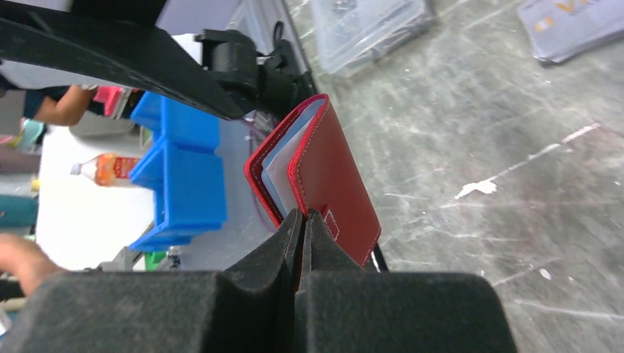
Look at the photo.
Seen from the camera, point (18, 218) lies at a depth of 82.7in.
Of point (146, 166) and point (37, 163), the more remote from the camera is point (37, 163).
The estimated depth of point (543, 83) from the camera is 10.2in.
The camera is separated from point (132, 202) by 70.2in.
